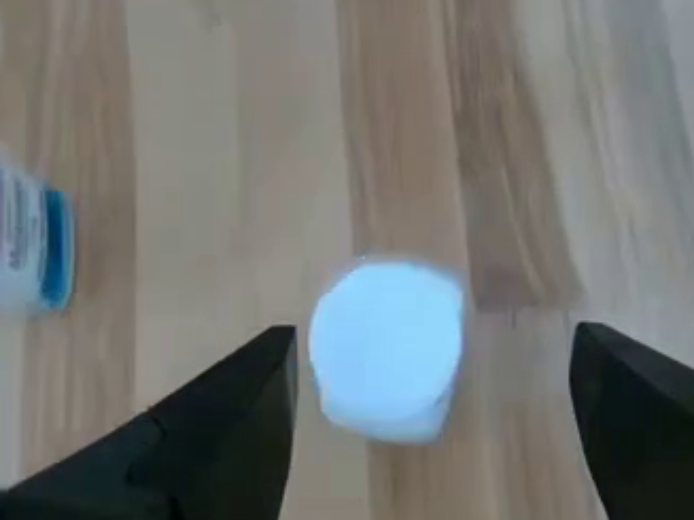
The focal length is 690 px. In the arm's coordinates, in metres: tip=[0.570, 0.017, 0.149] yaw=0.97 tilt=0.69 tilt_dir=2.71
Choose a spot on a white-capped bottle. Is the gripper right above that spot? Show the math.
White-capped bottle: pixel (387, 347)
Going straight down, the gripper lands at: (449, 392)
Offset right in the image ≈ -0.015 m
Offset up in the image ≈ 0.011 m
Image right, in the arm's axes = (cos(yaw), sin(yaw)) = (cos(0.97), sin(0.97)) = (0.565, 0.825)
Image up, in the arm's axes = (-sin(yaw), cos(yaw)) = (-0.825, 0.565)
Move = offset right · image right + offset up · image up = -0.015 · (0.565, 0.825) + 0.011 · (-0.825, 0.565) = (-0.018, -0.006) m
Goal = tip + move = (0.570, 0.017) + (-0.018, -0.006) = (0.552, 0.011) m
Distance to move = √((-0.018)² + (-0.006)²) = 0.019 m
Lined up (within 0.02 m)? 0.019 < 0.02, so yes
